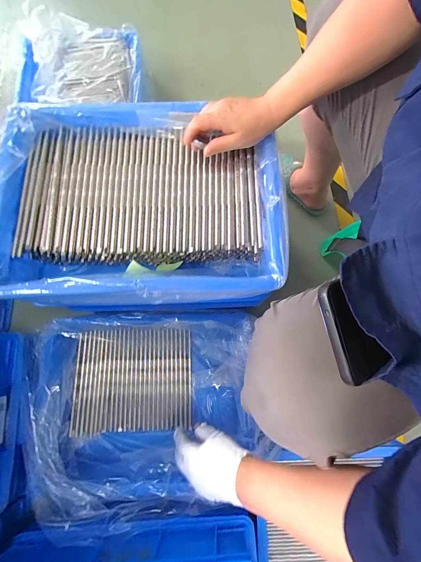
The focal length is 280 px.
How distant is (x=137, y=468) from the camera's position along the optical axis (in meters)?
0.53

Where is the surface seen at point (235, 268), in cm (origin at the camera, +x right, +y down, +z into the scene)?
(4.6, -2.4, 47.7)

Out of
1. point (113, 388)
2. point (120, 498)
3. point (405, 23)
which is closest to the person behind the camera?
point (405, 23)

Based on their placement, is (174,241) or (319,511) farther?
(174,241)

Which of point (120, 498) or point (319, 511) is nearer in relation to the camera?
point (319, 511)

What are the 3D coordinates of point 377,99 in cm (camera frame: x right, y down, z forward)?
(22.9, -24.9, 35.0)

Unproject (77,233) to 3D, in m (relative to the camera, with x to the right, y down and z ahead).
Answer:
(-0.199, -0.073, 0.427)

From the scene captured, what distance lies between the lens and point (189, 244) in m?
0.42

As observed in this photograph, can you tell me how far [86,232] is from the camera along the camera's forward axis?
42.8cm

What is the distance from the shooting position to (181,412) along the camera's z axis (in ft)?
2.04

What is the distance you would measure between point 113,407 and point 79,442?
0.09 m

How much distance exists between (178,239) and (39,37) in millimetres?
643

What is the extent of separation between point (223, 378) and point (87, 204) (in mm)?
454

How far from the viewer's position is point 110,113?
1.408 feet

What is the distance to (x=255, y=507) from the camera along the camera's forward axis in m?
0.34

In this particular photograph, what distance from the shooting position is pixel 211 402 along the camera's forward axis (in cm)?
63.0

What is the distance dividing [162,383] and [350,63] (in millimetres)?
649

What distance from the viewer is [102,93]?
0.66 metres

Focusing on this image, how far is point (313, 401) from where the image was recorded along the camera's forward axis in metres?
0.25

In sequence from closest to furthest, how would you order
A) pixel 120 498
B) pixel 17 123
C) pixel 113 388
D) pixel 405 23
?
pixel 405 23
pixel 17 123
pixel 120 498
pixel 113 388

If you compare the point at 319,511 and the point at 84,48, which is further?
the point at 84,48

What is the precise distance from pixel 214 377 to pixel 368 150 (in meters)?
0.53
